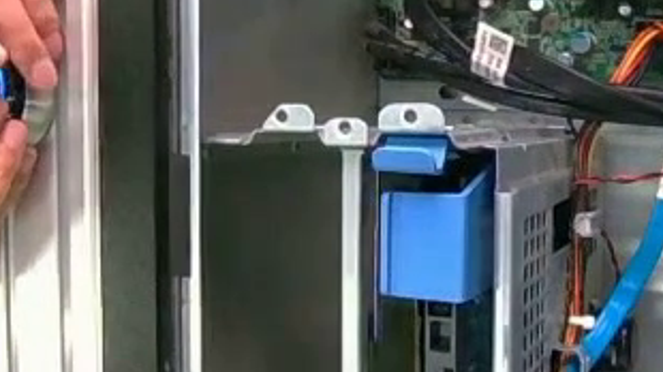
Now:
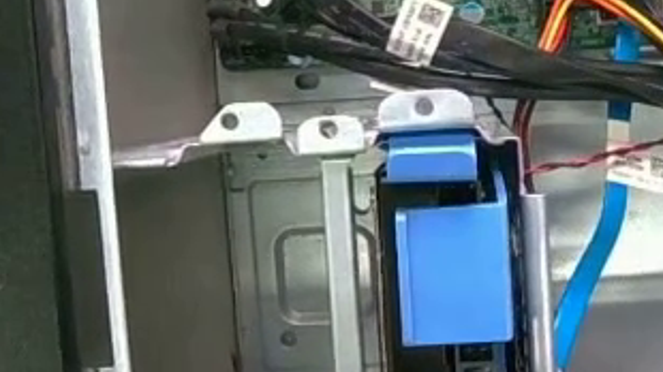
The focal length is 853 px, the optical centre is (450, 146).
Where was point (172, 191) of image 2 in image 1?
[311, 177]
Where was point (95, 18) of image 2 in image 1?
[198, 38]
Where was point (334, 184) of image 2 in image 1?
[349, 169]
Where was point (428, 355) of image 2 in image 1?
[404, 306]
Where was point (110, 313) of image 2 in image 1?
[190, 240]
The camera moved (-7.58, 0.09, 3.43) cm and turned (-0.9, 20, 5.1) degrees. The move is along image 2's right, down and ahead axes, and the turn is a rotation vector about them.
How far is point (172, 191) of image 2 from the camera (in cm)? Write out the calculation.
In image 1: (311, 177)
Lens distortion: small
Without the rotation = (311, 177) rotated by (0.9, -20, -5.1) degrees = (-24, 195)
Parallax in x = -24 - 172 = -196 px
Pixels from centre = -24 - 450 = -474 px
Depth = (focal length · move right - pixels from centre · move ahead) / parallax = (853 · (-7.58) - (-474) · 3.43) / (-196) = (-6465.74 - (-1625.82)) / (-196) = -4839.92 / (-196) = 24.7 cm
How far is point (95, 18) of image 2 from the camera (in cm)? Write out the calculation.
In image 1: (198, 38)
Lens distortion: small
Without the rotation = (198, 38) rotated by (0.9, -20, -5.1) degrees = (-193, 44)
Parallax in x = -193 - 95 = -288 px
Pixels from centre = -193 - 450 = -643 px
Depth = (focal length · move right - pixels from centre · move ahead) / parallax = (853 · (-7.58) - (-643) · 3.43) / (-288) = (-6465.74 - (-2205.49)) / (-288) = -4260.25 / (-288) = 14.8 cm
